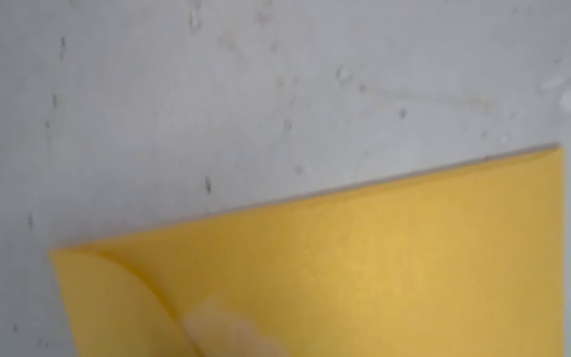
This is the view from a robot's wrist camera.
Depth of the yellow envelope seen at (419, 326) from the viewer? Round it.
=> Roughly 10 cm.
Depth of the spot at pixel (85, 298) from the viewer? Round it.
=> Roughly 8 cm.
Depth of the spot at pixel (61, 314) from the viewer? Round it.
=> Roughly 8 cm.
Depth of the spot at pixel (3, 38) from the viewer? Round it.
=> Roughly 7 cm.
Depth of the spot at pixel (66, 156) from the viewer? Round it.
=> Roughly 8 cm.
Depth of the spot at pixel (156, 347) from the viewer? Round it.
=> Roughly 9 cm.
